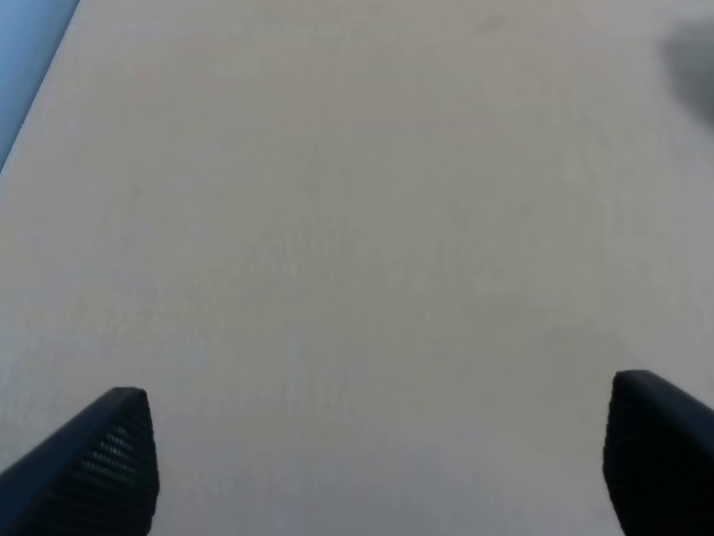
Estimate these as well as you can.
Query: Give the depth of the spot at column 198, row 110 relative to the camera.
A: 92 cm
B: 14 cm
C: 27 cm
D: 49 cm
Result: D: 49 cm
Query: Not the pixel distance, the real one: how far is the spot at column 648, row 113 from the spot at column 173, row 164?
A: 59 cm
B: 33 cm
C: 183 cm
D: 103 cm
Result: B: 33 cm
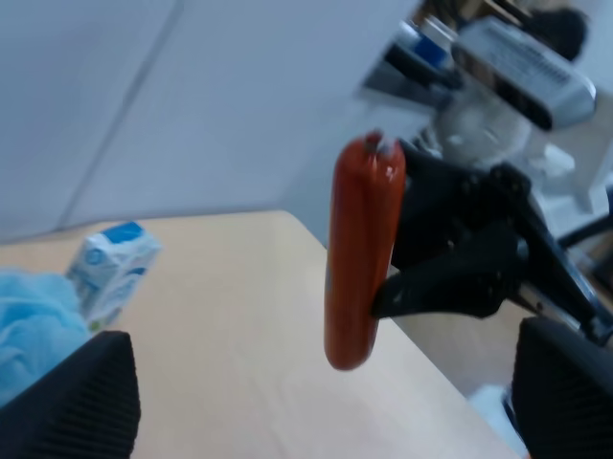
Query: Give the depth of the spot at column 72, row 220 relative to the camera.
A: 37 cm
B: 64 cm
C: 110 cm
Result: B: 64 cm
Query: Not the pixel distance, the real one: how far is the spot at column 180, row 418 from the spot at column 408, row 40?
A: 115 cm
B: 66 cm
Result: B: 66 cm
